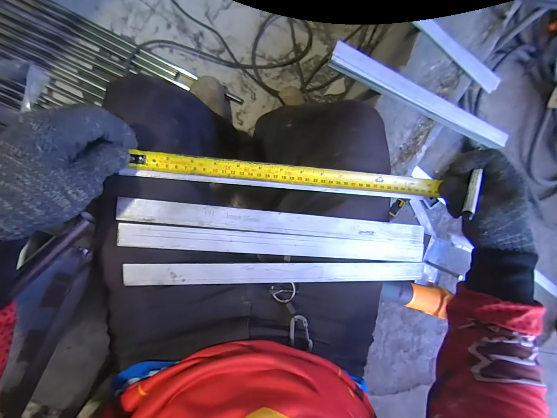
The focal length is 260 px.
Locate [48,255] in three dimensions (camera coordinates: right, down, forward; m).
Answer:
(-0.234, 0.047, 0.262)

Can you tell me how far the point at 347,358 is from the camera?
0.339m

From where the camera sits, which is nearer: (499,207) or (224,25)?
(499,207)

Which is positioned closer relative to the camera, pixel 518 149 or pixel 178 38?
pixel 518 149

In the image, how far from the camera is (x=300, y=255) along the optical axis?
0.319m

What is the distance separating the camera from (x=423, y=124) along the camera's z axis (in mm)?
500

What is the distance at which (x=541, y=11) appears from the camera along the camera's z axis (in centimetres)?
45.1

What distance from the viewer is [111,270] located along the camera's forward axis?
289mm

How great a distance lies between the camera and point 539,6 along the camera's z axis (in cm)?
45.5

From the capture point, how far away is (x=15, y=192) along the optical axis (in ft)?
0.652

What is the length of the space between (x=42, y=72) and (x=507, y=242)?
106.3cm

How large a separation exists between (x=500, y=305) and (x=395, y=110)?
351 mm

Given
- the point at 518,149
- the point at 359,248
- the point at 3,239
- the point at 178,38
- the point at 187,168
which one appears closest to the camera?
the point at 3,239

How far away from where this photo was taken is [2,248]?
0.204 meters

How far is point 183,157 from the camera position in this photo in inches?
11.24

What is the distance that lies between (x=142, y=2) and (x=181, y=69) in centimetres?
20.0

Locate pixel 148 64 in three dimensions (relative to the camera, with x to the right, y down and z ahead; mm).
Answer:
(-374, -416, 740)

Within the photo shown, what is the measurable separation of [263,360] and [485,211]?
0.993 ft

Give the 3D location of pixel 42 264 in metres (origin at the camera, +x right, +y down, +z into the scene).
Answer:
(-0.239, 0.057, 0.262)

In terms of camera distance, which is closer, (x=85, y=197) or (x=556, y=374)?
(x=85, y=197)

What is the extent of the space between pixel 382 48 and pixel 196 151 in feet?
2.425

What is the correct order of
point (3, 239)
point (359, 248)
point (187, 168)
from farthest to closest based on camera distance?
1. point (359, 248)
2. point (187, 168)
3. point (3, 239)

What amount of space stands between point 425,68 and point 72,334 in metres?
1.024
